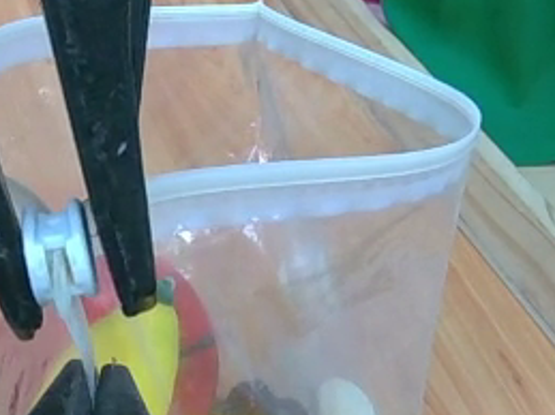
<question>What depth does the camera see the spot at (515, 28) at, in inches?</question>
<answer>Approximately 25.0 inches.</answer>
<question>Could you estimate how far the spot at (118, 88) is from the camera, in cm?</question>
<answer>Approximately 11.1 centimetres.</answer>
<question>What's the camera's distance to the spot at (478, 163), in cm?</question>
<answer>Approximately 55.6 centimetres.</answer>
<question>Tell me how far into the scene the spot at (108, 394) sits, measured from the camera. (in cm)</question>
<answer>Approximately 12.0 centimetres.</answer>
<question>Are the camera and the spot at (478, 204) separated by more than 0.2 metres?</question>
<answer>Yes.</answer>
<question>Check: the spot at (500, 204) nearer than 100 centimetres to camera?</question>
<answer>Yes.</answer>
